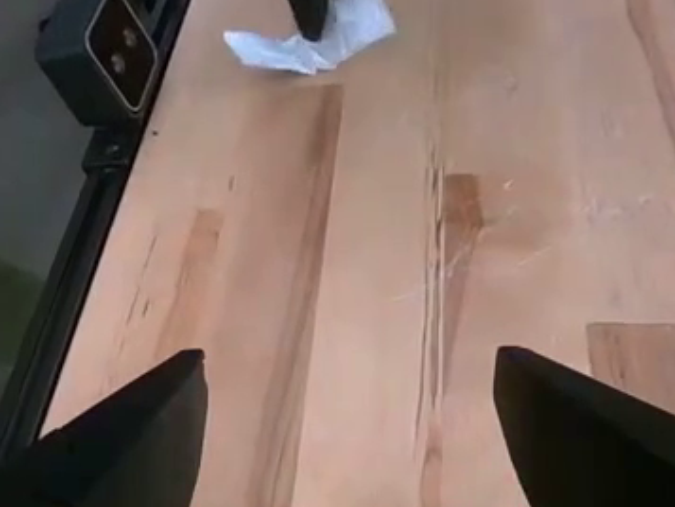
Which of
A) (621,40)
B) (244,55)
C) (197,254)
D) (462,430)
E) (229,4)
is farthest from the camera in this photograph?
(229,4)

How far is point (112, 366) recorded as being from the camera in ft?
0.720

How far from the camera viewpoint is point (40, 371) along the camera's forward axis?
8.75 inches

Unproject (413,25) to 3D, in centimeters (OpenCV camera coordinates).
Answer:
(3.5, -10.8, 29.4)

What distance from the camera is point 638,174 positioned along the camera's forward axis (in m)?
0.227

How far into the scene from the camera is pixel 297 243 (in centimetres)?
23.6

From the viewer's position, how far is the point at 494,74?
0.267 m

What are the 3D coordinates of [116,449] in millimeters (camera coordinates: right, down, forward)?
(-25, 22, 66)

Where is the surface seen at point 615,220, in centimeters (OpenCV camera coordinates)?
(9.6, -1.1, 21.8)

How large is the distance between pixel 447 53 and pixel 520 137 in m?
0.060

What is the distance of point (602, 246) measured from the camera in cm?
21.3

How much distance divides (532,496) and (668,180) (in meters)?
0.168

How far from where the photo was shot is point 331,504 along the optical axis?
181mm

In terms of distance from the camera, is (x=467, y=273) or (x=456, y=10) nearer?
(x=467, y=273)

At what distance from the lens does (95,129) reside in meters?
0.288

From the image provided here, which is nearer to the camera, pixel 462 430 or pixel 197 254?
pixel 462 430

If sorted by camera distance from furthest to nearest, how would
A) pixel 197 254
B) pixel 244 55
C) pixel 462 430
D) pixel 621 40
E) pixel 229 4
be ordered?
pixel 229 4
pixel 244 55
pixel 621 40
pixel 197 254
pixel 462 430

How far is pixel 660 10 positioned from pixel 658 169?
89mm

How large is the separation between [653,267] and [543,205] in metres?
0.042

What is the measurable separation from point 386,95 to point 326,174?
4.9 cm

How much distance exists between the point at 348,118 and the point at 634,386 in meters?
0.153

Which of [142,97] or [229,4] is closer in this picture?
[142,97]

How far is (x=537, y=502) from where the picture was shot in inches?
3.65
